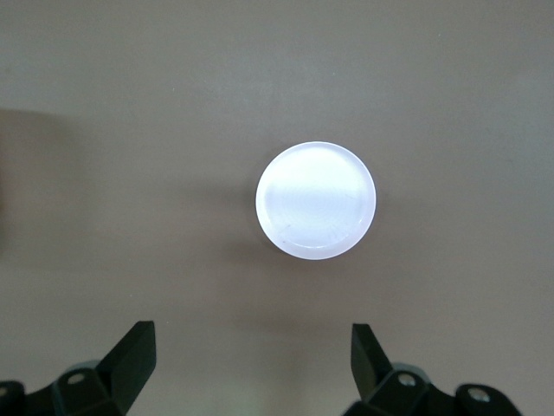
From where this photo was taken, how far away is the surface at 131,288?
Approx. 568 mm

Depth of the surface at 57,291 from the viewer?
Approx. 572 mm

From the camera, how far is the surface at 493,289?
Approx. 557 mm

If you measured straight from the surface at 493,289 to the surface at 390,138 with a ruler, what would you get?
Approx. 313 mm

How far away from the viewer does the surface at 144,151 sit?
Approx. 521 mm

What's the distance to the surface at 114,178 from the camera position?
Approx. 530 mm

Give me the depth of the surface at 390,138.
Approx. 511 mm

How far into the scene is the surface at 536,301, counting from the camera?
Approx. 560 mm

